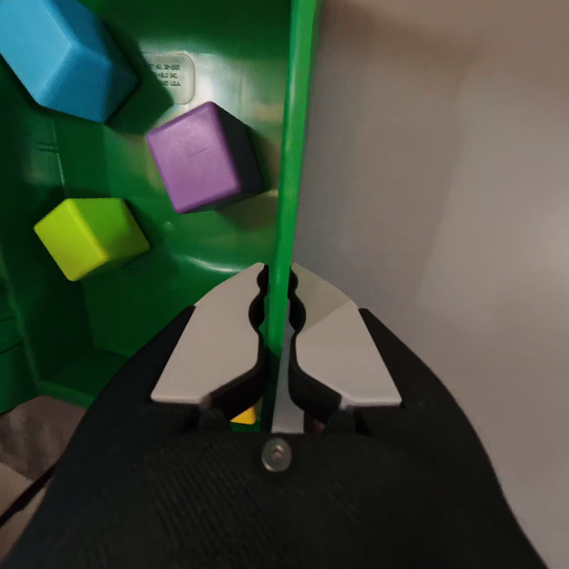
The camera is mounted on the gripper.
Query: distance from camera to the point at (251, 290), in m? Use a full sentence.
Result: From where the picture was taken, the point at (251, 290) is about 0.105m away.
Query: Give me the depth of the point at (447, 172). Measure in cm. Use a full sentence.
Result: The point at (447, 172) has a depth from the camera of 14.2cm.
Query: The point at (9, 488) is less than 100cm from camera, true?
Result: No.
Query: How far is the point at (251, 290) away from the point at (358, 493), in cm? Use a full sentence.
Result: The direct distance between the point at (251, 290) and the point at (358, 493) works out to 7.4cm.
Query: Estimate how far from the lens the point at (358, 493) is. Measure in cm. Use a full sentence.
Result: Measured from the camera, the point at (358, 493) is 4.6cm away.
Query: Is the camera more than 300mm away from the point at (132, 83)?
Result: No.
